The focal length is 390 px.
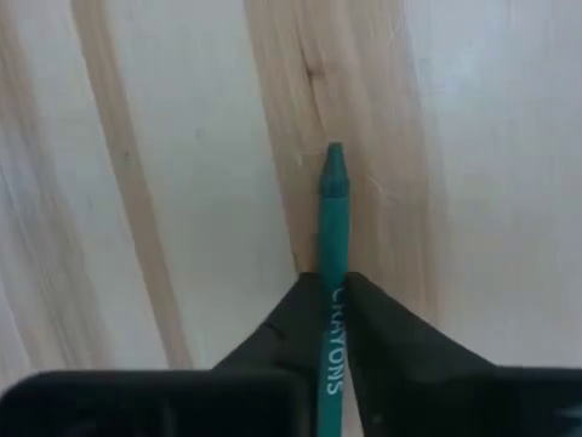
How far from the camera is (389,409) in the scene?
2.64 inches

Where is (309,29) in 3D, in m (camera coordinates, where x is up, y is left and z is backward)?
(0.041, -0.004, -0.085)

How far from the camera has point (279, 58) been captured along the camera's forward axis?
87 millimetres

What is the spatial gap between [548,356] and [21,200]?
13.8 centimetres

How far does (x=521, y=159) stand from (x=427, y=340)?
5.1 cm

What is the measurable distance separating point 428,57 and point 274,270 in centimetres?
6.0

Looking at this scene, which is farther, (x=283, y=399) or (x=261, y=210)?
(x=261, y=210)

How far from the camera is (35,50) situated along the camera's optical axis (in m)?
0.087

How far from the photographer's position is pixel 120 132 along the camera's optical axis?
90 millimetres

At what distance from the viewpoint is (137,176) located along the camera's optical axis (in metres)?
0.092

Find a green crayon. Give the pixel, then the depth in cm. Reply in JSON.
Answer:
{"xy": [331, 243], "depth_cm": 8.9}

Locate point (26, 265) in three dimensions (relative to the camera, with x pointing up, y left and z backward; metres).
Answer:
(-0.012, 0.067, -0.098)

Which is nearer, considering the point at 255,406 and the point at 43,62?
the point at 255,406

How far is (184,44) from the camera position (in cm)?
8.6

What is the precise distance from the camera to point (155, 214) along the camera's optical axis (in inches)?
3.72

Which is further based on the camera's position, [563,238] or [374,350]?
[563,238]

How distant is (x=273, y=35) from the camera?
8.6 centimetres

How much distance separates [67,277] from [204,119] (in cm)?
5.3
